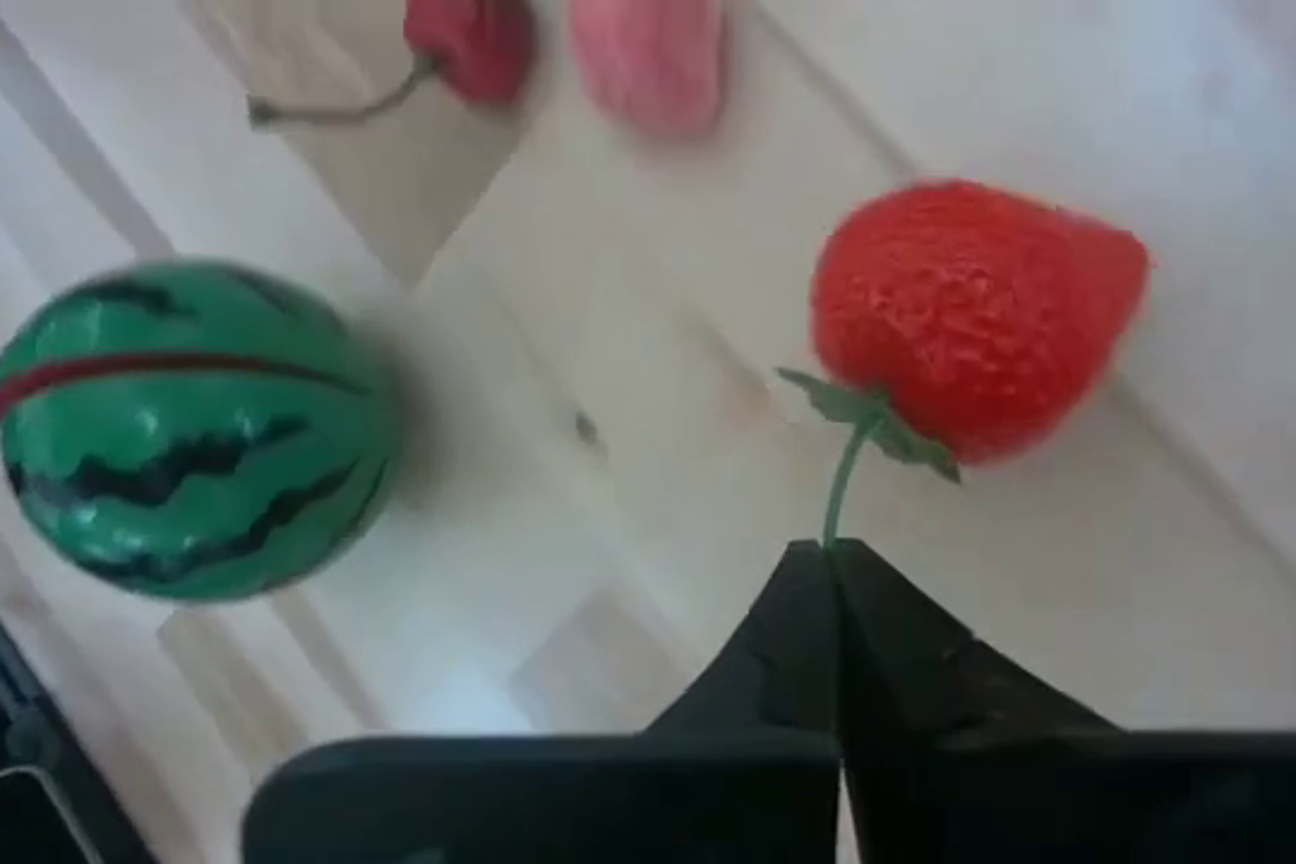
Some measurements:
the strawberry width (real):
4cm.
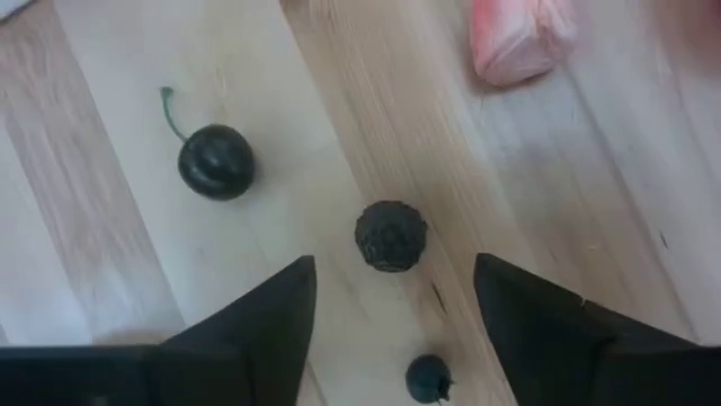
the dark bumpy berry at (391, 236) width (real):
2cm.
